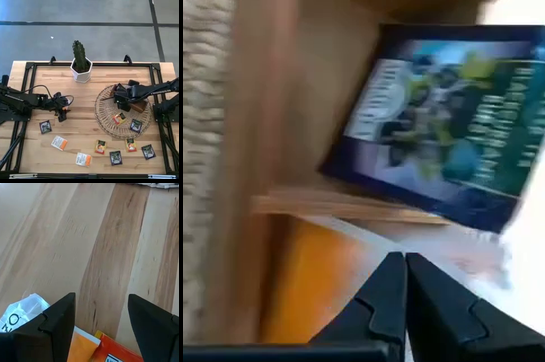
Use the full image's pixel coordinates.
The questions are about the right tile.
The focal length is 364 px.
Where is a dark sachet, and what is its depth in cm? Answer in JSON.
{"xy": [464, 118], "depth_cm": 11.3}
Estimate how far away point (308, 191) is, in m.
0.133
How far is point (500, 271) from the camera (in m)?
0.224
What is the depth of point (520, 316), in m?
0.243
